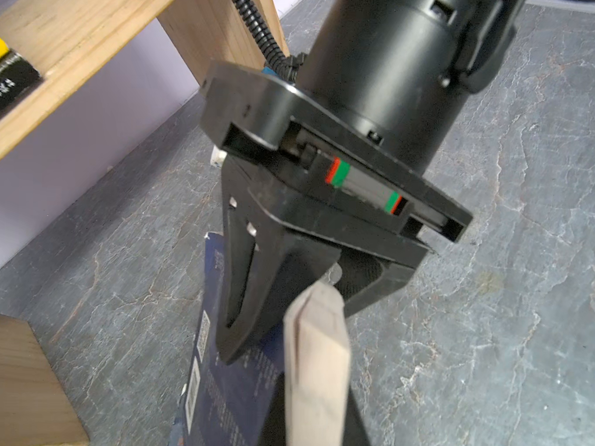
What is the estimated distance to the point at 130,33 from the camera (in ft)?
0.61

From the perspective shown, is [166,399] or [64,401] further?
[64,401]

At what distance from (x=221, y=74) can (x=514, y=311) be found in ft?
0.85

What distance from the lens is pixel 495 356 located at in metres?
0.22

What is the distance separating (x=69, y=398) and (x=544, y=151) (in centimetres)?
53.1

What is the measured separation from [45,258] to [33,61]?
358 mm

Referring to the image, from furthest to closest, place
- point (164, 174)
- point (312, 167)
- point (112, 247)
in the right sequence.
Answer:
point (164, 174), point (112, 247), point (312, 167)

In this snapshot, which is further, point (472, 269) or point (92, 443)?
point (92, 443)

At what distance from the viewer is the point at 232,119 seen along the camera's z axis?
0.08 metres

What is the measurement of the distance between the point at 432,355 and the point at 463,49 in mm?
216

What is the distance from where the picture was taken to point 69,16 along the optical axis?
0.20 metres

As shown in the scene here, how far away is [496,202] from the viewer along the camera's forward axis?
271mm

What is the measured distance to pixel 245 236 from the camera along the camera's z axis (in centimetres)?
12.4

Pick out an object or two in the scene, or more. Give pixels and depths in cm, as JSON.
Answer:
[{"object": "thin navy book", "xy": [225, 400], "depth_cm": 14.0}]

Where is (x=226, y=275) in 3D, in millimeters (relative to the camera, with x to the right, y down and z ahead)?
(-30, 21, 127)

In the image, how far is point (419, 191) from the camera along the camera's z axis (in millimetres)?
90

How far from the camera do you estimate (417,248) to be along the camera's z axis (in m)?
0.10

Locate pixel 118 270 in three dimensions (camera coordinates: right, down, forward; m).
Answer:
(-0.226, 0.056, 0.381)
